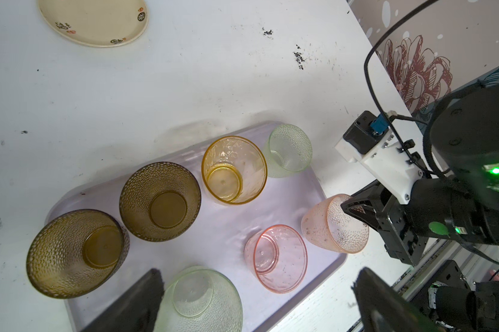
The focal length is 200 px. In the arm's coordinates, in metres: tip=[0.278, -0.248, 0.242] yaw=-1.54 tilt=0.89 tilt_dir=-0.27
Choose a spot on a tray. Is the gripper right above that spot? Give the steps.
Tray: at (210, 244)
Spot straight below the gripper: (205, 255)
Error right in the picture ≈ 0.006 m
Error up in the picture ≈ 0.014 m
Picture right, in the arm's axes = (cos(yaw), sin(yaw)) = (cos(-1.54), sin(-1.54)) = (0.031, -1.000)
Picture up, in the arm's axes = (-sin(yaw), cos(yaw)) = (1.000, 0.031)
Move = error right × picture right + error up × picture up = 0.006 × (0.031, -1.000) + 0.014 × (1.000, 0.031) = (0.014, -0.006) m
Target = tip + move = (0.278, -0.248) + (0.014, -0.006) = (0.292, -0.254) m
Distance to move = √(0.014² + (-0.006)²) = 0.015 m
Lined up (within 0.02 m)? 0.015 < 0.02, so yes
